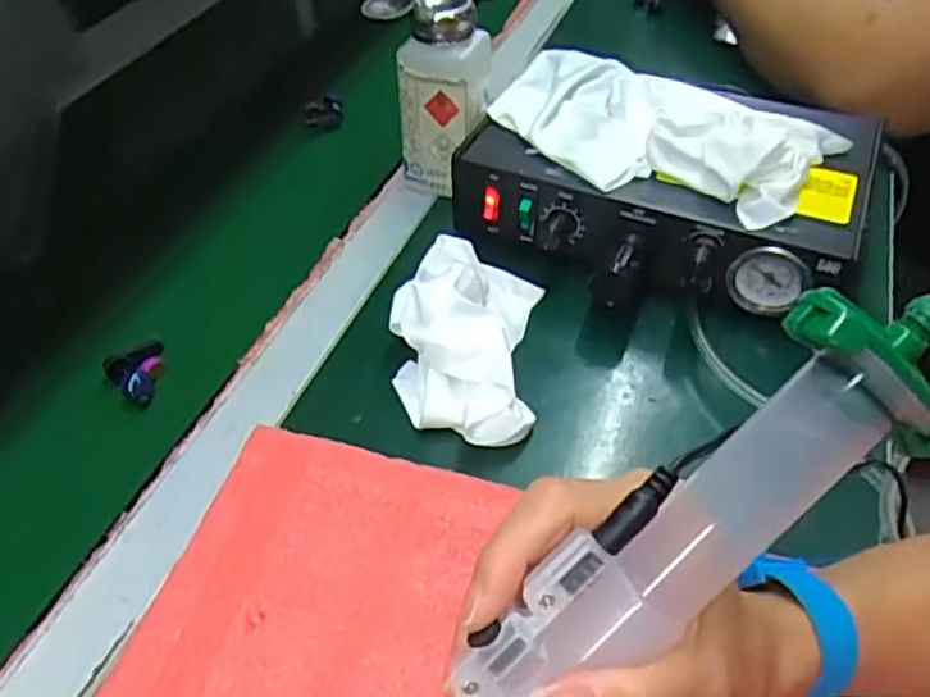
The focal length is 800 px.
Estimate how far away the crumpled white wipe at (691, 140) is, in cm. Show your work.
Endpoints: (501, 92), (801, 186)
Actual size: about 19.2 cm
Size in pixels = sqrt((801 - 501)^2 + (186 - 92)^2) = 314 px
Depth = focal length * actual size / size in pixels = 800 * 19.2 / 314 = 48.9 cm
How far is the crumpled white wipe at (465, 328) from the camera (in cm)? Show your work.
Endpoints: (465, 239), (465, 442)
Actual size: about 11.0 cm
Size in pixels = 442 - 239 = 203 px
Depth = focal length * actual size / size in pixels = 800 * 11.0 / 203 = 43.3 cm
